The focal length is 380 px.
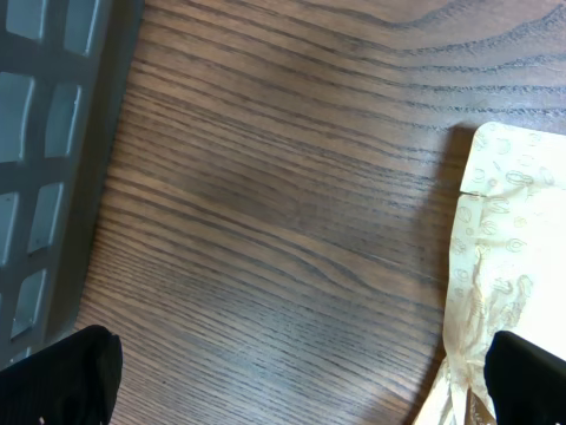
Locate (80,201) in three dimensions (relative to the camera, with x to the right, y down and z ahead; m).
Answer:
(-0.090, -0.005, 0.174)

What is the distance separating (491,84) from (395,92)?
38 mm

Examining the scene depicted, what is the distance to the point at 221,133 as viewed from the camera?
17.7 centimetres

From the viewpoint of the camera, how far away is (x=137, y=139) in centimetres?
18.6

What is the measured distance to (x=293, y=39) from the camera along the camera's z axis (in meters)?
0.163

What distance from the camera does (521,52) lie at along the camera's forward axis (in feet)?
0.479

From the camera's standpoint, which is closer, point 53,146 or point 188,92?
point 53,146

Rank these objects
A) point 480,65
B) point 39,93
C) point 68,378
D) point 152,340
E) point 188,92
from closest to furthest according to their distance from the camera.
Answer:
point 68,378 < point 39,93 < point 480,65 < point 188,92 < point 152,340

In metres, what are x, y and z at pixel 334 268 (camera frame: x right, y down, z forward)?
(0.024, 0.026, 0.176)

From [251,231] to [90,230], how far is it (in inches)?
3.26

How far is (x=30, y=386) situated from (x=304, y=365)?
0.138 meters

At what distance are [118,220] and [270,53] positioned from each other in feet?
0.361

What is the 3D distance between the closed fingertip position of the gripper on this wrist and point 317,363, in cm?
10.0

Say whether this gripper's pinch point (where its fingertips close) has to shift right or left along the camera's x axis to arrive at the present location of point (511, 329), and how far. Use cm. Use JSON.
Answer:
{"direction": "right", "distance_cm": 7.4}

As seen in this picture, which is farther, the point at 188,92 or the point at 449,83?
the point at 188,92

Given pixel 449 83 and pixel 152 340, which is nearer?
pixel 449 83

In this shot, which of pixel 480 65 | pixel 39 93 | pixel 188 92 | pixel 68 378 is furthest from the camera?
pixel 188 92

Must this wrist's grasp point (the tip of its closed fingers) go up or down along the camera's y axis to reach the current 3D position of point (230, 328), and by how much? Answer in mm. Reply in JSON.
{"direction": "down", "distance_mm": 24}

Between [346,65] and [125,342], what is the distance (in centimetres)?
17.9

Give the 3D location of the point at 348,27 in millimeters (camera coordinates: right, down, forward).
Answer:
(27, -77, 158)

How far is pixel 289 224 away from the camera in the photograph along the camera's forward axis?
17.7cm

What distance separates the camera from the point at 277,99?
6.65 inches

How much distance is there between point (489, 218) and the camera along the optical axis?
0.128m

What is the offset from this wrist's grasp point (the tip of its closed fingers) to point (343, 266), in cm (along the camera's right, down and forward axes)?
(2.5, -0.9, 8.0)

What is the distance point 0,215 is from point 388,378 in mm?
168

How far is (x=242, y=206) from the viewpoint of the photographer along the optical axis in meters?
0.180

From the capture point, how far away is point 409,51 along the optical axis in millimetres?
154
